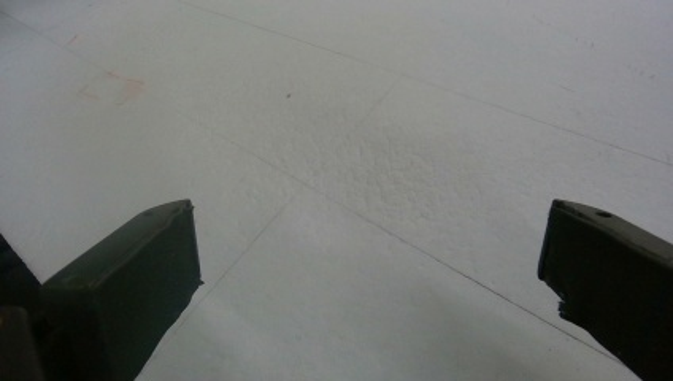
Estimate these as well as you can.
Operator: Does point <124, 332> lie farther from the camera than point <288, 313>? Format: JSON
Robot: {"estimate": false}
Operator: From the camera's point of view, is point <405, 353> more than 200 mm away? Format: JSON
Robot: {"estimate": false}
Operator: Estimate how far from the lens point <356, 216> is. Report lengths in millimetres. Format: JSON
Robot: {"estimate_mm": 158}
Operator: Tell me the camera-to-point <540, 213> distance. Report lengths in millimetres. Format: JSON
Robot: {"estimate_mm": 147}
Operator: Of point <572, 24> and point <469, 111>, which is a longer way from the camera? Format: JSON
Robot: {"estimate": "point <572, 24>"}
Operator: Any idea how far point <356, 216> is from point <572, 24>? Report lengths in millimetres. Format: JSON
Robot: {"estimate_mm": 187}
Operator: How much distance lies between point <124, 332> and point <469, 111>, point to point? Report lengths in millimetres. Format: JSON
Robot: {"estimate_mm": 177}
